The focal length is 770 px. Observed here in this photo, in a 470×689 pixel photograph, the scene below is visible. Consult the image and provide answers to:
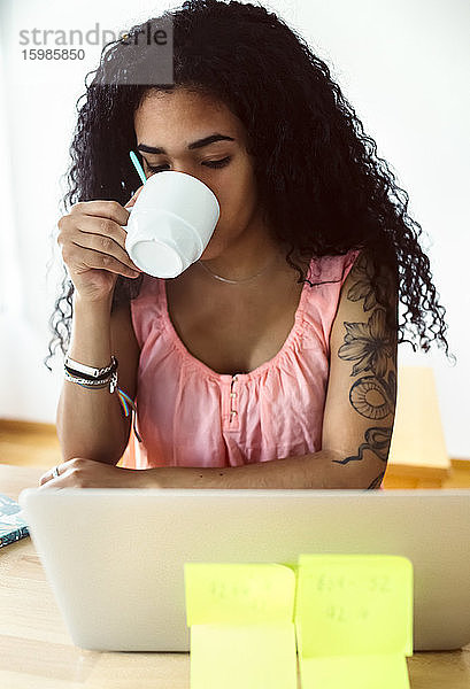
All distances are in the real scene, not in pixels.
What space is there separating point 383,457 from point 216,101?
560mm

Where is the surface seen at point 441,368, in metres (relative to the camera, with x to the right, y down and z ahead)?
(0.37, 0.04, 1.38)

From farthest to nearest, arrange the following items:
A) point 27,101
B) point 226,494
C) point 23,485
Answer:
point 27,101
point 23,485
point 226,494

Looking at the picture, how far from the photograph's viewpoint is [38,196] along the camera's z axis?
5.04ft

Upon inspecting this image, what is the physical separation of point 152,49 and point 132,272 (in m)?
0.34

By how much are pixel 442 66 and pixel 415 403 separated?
58 cm

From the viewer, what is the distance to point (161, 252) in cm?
85

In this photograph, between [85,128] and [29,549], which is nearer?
[29,549]

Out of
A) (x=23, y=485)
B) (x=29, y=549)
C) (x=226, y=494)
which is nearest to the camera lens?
(x=226, y=494)

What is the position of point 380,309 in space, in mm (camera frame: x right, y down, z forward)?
(222, -53, 1177)

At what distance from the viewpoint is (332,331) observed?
1193 millimetres

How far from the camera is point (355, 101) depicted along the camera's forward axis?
1231mm

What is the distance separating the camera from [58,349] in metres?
1.98

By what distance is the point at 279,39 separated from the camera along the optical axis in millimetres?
1151

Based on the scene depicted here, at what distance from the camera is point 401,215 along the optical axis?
4.13 ft

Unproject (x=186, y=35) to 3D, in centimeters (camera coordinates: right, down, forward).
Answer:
(-7, -45, 112)

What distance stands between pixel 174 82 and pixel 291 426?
54 cm

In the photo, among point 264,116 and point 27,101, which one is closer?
point 264,116

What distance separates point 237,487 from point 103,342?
1.03 feet

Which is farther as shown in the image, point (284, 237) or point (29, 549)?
point (284, 237)

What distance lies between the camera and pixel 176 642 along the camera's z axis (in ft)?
2.36

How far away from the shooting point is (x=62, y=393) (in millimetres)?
1199

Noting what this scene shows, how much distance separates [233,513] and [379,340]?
57 centimetres
